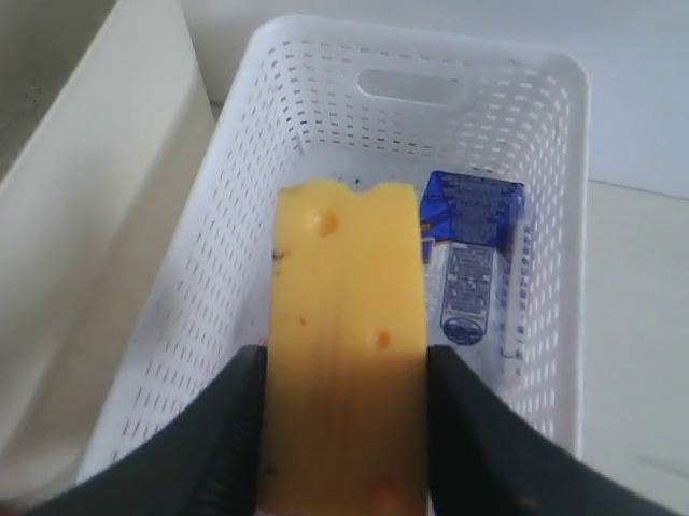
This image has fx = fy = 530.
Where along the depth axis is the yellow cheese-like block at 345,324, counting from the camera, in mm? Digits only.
103

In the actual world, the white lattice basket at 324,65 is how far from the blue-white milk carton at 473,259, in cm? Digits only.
11.8

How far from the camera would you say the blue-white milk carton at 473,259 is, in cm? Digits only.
22.5

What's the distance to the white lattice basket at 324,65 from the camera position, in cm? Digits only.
25.8

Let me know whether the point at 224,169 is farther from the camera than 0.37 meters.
no

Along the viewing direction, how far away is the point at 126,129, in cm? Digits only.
19.8

